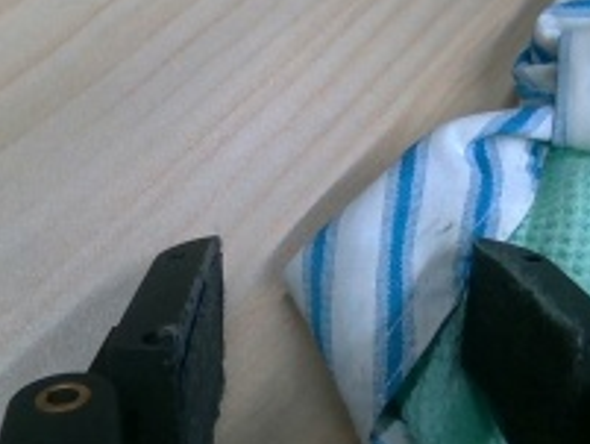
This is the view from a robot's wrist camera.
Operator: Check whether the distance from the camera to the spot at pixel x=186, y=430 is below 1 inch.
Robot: No.
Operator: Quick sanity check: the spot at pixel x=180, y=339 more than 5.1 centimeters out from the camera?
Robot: Yes.
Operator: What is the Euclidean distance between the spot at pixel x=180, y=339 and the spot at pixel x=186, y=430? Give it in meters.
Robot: My estimate is 0.011 meters.
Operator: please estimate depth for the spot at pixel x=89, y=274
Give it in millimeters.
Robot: Approximately 112 millimeters.
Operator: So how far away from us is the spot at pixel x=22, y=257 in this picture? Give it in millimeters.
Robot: About 112 millimeters from the camera.
